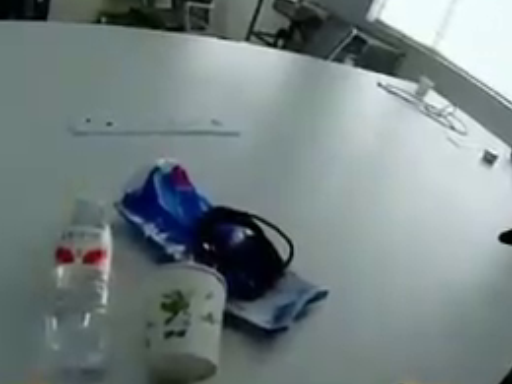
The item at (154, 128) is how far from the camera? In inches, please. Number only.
25.1

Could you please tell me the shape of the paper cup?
Round and slightly tapered

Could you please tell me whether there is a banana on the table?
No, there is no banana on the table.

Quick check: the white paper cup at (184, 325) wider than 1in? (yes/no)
yes

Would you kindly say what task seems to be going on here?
It seems that items on a table are being picked up or tidied, though the exact task isn't clear.

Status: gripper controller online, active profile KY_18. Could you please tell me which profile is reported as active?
The active profile is KY_18.

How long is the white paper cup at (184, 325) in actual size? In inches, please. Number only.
3.7

